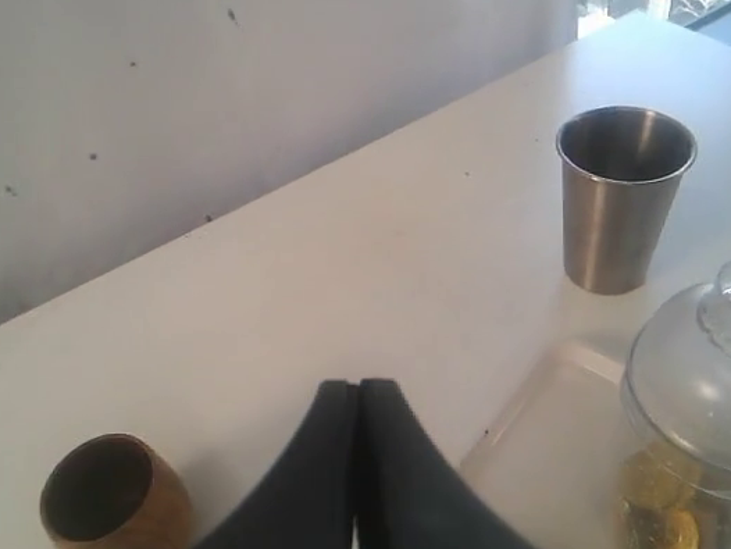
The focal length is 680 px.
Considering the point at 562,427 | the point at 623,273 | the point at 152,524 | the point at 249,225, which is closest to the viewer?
the point at 152,524

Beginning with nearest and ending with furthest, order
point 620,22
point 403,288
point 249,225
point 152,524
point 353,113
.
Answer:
point 152,524, point 403,288, point 249,225, point 353,113, point 620,22

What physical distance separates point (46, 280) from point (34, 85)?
0.619ft

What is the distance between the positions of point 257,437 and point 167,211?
282 mm

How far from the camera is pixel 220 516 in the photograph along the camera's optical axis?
444mm

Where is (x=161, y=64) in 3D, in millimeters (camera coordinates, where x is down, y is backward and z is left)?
(-181, -580, 176)

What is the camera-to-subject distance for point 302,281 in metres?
0.58

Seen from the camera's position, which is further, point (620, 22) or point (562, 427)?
point (620, 22)

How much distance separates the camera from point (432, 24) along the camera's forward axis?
0.72m

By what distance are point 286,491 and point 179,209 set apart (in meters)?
0.62

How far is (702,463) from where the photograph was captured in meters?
0.28

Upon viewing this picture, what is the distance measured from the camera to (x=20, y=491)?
0.48 m

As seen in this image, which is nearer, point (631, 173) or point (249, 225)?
point (631, 173)

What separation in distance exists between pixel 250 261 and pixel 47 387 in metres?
0.19

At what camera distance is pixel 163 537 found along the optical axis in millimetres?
391

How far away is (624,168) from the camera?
1.660 feet

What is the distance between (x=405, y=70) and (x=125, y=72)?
30.1 cm

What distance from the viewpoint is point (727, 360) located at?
268 millimetres

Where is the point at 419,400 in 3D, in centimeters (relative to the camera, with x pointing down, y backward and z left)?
(8.8, -48.5, -3.7)

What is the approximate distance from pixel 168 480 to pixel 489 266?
29.9 cm

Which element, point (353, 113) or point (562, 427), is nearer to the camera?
point (562, 427)

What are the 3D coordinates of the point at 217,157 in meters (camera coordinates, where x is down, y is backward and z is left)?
(-0.114, -0.662, 0.145)

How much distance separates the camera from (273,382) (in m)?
0.51
